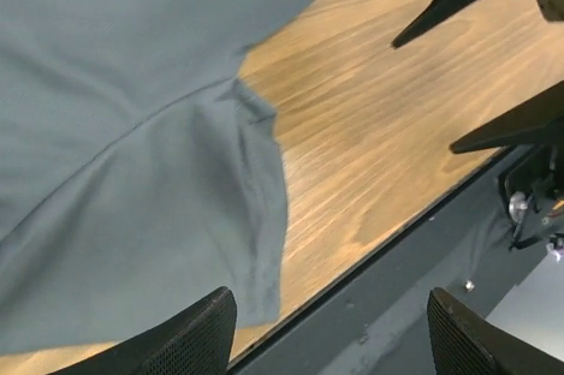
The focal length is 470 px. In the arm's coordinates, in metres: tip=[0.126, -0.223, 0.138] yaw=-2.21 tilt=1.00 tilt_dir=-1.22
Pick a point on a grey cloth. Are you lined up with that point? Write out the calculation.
Grey cloth: pixel (124, 191)
Spot straight below the gripper: (175, 257)
Error right in the image ≈ -0.024 m
Error up in the image ≈ 0.034 m
Image right, in the arm's axes = (cos(yaw), sin(yaw)) = (cos(-2.21), sin(-2.21)) = (-0.597, -0.803)
Image up, in the arm's axes = (-sin(yaw), cos(yaw)) = (0.803, -0.597)
Move = error right × image right + error up × image up = -0.024 × (-0.597, -0.803) + 0.034 × (0.803, -0.597) = (0.042, -0.001) m
New position = tip + move = (0.126, -0.223) + (0.042, -0.001) = (0.168, -0.224) m
Distance to move = √(0.042² + (-0.001)²) = 0.042 m
Lined up (within 0.02 m)? 0.042 ≥ 0.02, so no
